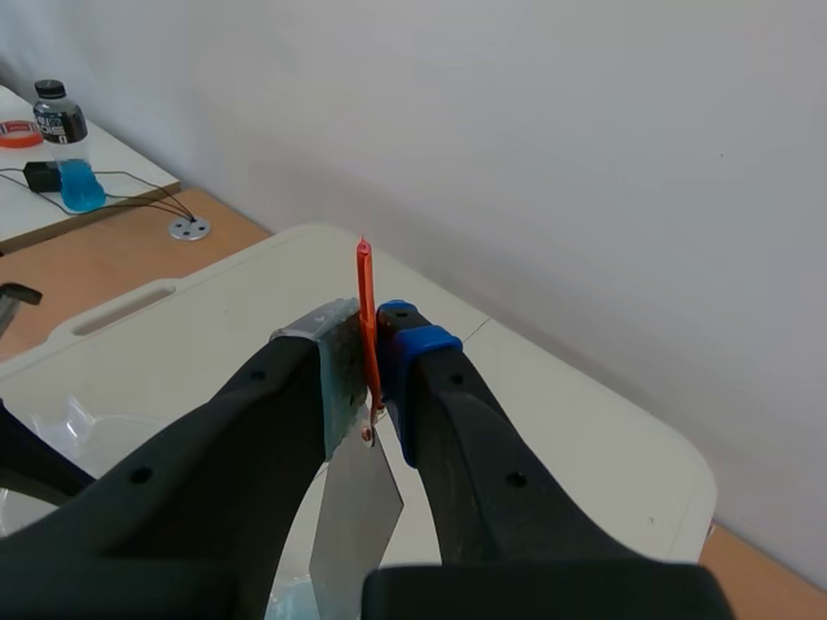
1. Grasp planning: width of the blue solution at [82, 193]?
6.3 centimetres.
